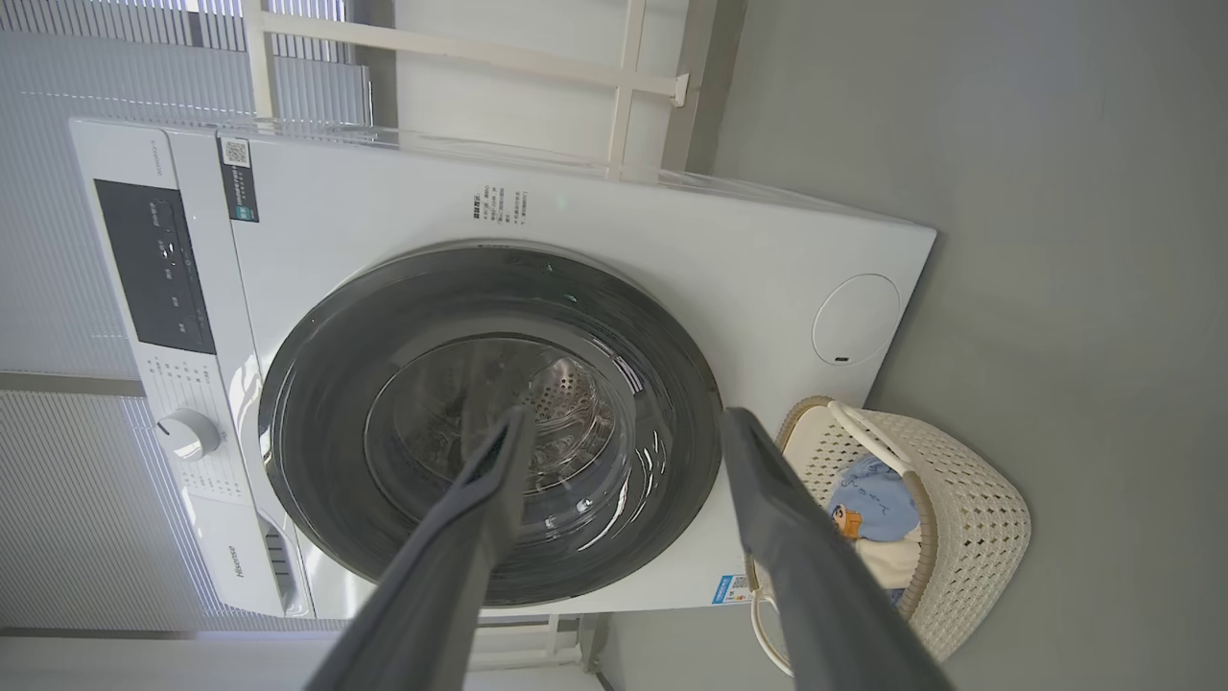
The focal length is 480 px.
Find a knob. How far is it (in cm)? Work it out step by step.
Pixel: (186, 433)
Endpoints: (173, 412), (202, 457)
Apparent size = √((202 − 173)² + (457 − 412)²) = 54 px
Real size ≈ 5.4 cm
Distance from the camera = focal length × real size / apparent size = 480 × 5.4 / 54 = 48.0 cm
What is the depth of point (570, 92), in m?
1.143
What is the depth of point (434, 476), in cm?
56.6
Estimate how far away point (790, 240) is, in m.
0.464
